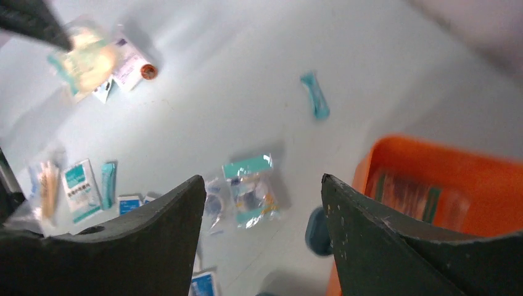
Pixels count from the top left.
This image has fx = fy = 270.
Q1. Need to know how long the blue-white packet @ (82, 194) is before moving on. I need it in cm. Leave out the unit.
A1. 9.7

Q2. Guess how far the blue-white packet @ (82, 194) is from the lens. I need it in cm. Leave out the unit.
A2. 44.9

